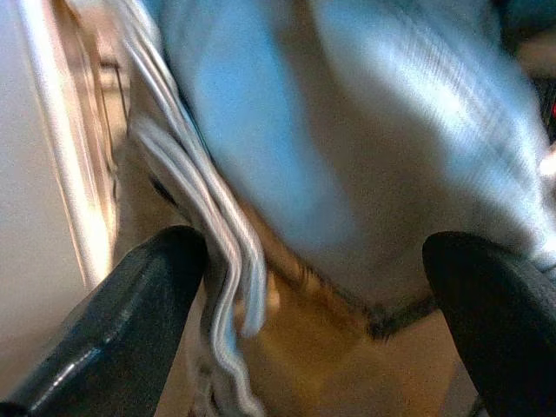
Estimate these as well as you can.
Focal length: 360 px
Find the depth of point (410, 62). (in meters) 0.081 m
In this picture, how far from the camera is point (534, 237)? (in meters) 0.081 m
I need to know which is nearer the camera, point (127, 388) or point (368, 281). point (127, 388)
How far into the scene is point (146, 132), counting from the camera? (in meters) 0.087 m
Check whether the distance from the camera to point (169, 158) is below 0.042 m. no
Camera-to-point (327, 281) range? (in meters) 0.117 m
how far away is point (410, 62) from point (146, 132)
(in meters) 0.065 m
